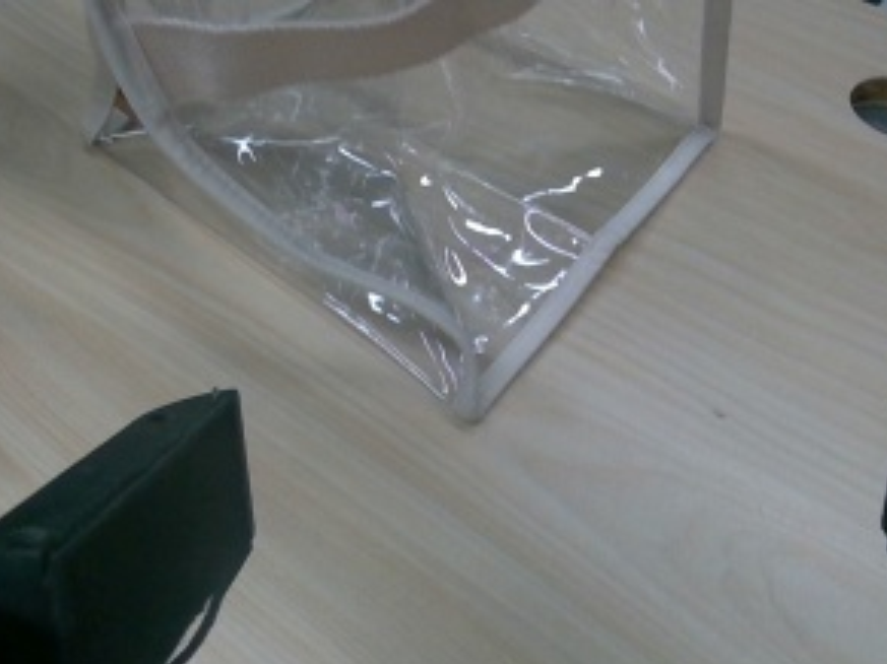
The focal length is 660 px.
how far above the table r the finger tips ~11.8 cm
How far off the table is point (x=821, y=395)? ~0.0 cm
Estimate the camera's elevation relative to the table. ~21.9 cm
